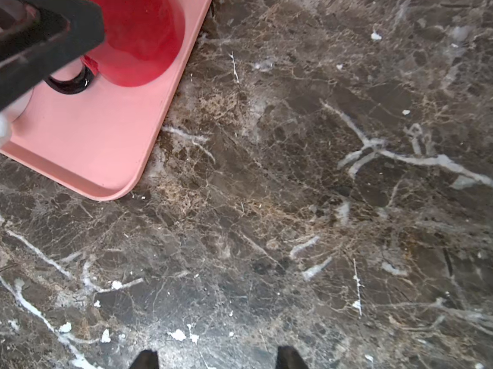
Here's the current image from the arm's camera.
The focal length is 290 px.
To slide the pink tray at [84, 137] toward the centre of the photo, which side of it should you push on, right or left?
Left.
Swinging the camera to the right, is the pink tray at [84, 137] lost from view earlier or later than the middle of the current shot?
Earlier.
